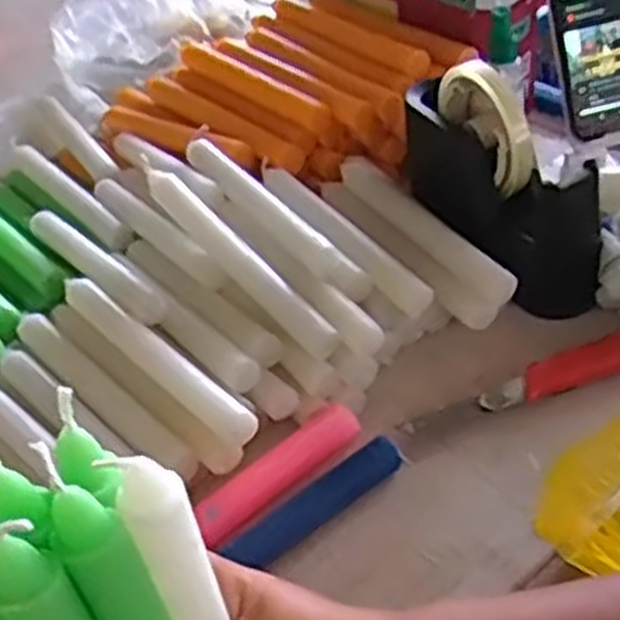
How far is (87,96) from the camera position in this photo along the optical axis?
0.953m

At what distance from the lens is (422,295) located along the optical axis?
568 mm

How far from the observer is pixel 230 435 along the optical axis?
1.674 ft

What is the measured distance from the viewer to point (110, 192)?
0.753 meters

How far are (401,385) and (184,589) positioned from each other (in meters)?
0.283

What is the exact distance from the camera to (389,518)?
497 millimetres

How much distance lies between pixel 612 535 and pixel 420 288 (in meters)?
0.193

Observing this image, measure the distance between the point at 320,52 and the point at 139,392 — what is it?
38.0 centimetres

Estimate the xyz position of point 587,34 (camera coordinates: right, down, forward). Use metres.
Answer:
(0.195, -0.193, 0.632)

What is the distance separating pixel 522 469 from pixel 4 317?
14.56 inches

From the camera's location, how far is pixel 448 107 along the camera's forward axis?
63.5 cm

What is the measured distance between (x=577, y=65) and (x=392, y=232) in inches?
7.01

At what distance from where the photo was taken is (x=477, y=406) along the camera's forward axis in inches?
21.24

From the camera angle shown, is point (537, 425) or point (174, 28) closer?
point (537, 425)

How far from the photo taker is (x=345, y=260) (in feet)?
1.968

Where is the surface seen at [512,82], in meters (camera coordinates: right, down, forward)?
(0.157, -0.174, 0.696)

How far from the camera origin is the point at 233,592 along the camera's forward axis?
35.9 centimetres

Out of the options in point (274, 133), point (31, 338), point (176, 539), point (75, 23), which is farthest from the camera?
point (75, 23)

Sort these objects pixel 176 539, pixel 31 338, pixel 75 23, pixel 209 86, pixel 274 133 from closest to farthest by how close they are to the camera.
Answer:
pixel 176 539 → pixel 31 338 → pixel 274 133 → pixel 209 86 → pixel 75 23

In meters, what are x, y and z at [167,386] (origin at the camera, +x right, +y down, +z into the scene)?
(-0.084, 0.047, 0.552)

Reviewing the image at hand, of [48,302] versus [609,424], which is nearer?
[609,424]

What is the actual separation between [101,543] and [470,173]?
430 mm

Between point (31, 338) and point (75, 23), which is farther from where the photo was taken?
point (75, 23)
